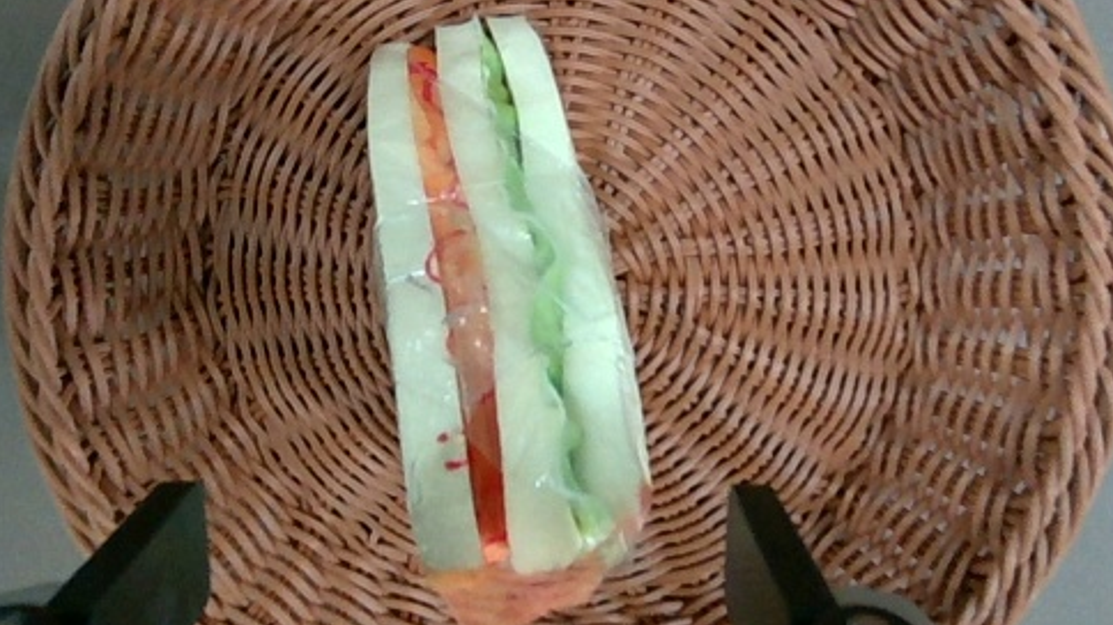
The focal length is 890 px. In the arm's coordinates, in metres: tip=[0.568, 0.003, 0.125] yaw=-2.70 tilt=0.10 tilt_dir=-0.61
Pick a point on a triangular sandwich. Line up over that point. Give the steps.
Triangular sandwich: at (500, 341)
Going straight down, the gripper lands at: (473, 499)
Gap right in the image ≈ 0.003 m
Gap up in the image ≈ 0.026 m
Image right, in the arm's axes = (cos(yaw), sin(yaw)) = (cos(-2.70), sin(-2.70)) = (-0.904, -0.427)
Image up, in the arm's axes = (-sin(yaw), cos(yaw)) = (0.427, -0.904)
Move = gap right × image right + gap up × image up = 0.003 × (-0.904, -0.427) + 0.026 × (0.427, -0.904) = (0.008, -0.025) m
New position = tip + move = (0.568, 0.003) + (0.008, -0.025) = (0.576, -0.022) m
Distance to move = √(0.008² + (-0.025)²) = 0.026 m
Lined up before moving (within 0.02 m)? 0.026 ≥ 0.02, so no
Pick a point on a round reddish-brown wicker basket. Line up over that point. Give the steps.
Round reddish-brown wicker basket: at (879, 111)
Going straight down, the gripper lands at: (473, 499)
Gap right in the image ≈ 0.108 m
Gap up in the image ≈ 0.074 m
Image right, in the arm's axes = (cos(yaw), sin(yaw)) = (cos(-2.70), sin(-2.70)) = (-0.904, -0.427)
Image up, in the arm's axes = (-sin(yaw), cos(yaw)) = (0.427, -0.904)
Move = gap right × image right + gap up × image up = 0.108 × (-0.904, -0.427) + 0.074 × (0.427, -0.904) = (-0.066, -0.113) m
New position = tip + move = (0.568, 0.003) + (-0.066, -0.113) = (0.502, -0.110) m
Distance to move = √((-0.066)² + (-0.113)²) = 0.131 m
Lined up before moving (within 0.02 m)? 0.131 ≥ 0.02, so no
